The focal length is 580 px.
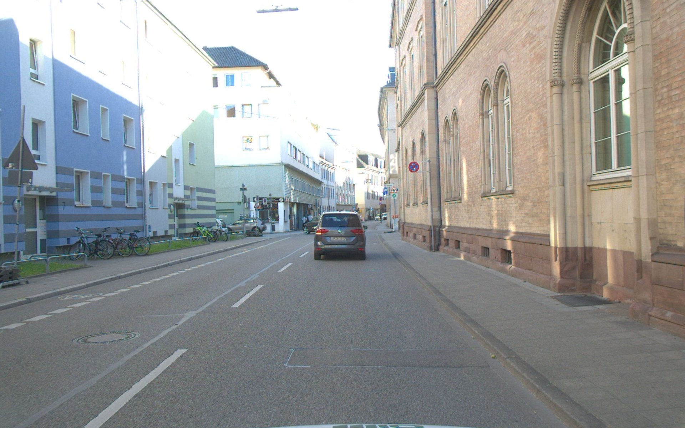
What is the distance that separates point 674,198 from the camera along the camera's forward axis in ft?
21.7

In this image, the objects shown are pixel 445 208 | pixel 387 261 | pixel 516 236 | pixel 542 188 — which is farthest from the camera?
pixel 445 208

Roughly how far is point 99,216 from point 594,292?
20429 millimetres

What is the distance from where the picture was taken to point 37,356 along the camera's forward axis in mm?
6458

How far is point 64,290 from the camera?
12.9 meters

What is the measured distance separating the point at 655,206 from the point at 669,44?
1.80 m

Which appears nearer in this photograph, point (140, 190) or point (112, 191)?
point (112, 191)

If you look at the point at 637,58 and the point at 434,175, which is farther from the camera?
the point at 434,175

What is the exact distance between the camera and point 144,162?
28906 millimetres

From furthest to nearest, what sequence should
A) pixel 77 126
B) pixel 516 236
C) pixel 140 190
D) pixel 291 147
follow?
pixel 291 147, pixel 140 190, pixel 77 126, pixel 516 236

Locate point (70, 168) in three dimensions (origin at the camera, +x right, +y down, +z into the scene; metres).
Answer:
(-10.50, -1.53, 21.82)

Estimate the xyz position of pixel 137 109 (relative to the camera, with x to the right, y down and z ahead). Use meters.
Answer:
(-10.38, -4.75, 28.44)

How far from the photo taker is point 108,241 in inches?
836

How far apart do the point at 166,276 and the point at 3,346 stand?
27.7 feet

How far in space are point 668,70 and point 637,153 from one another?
1.00 m

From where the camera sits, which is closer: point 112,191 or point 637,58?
point 637,58

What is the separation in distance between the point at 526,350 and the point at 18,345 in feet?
19.9

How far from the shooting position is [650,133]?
6.89 metres

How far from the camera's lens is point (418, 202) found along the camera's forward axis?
25.6 meters

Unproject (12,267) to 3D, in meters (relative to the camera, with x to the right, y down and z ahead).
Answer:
(-9.16, 1.48, 15.71)

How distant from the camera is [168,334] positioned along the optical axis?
289 inches

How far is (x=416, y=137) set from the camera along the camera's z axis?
25.6 metres

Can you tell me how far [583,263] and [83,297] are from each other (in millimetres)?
9676
